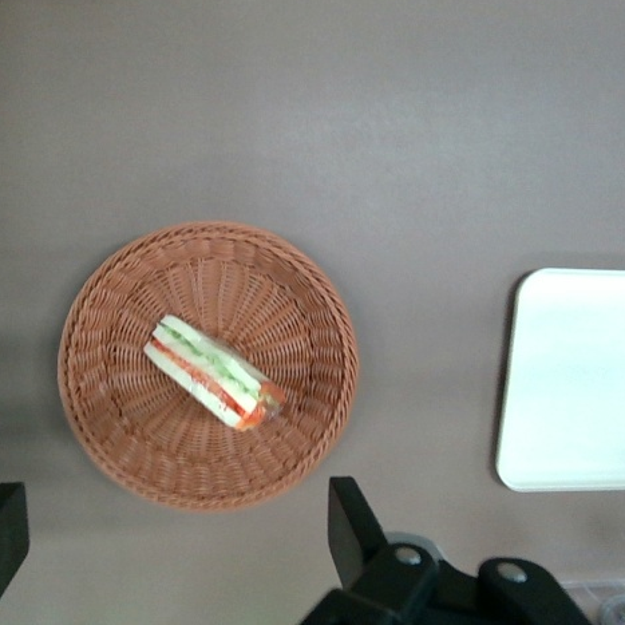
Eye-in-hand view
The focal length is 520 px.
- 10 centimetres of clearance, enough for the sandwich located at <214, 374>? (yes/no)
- Yes
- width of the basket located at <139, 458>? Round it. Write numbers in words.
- Twenty-nine centimetres
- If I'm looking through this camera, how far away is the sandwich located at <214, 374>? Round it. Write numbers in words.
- Forty-six centimetres
